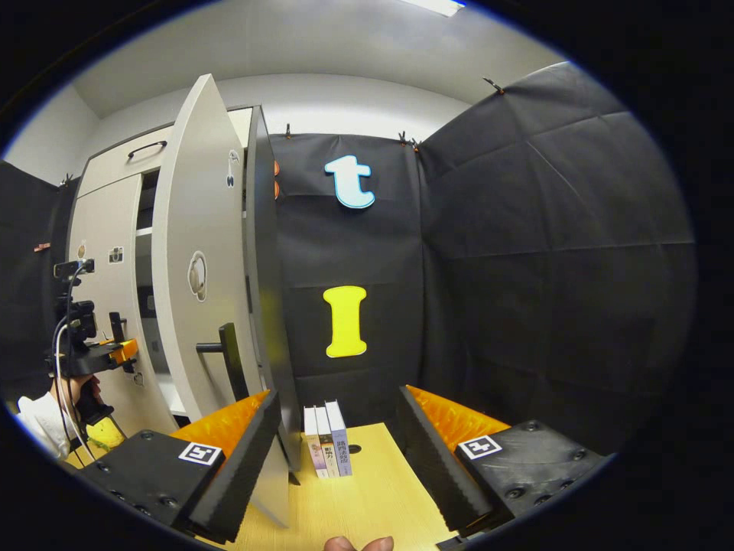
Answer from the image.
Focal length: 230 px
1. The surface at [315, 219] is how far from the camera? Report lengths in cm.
57.2 centimetres
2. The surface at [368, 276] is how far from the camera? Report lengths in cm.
63.8 centimetres
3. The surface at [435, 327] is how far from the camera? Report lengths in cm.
69.2 centimetres
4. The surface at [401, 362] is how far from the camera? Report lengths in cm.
69.3 centimetres
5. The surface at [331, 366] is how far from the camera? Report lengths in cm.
60.2 centimetres
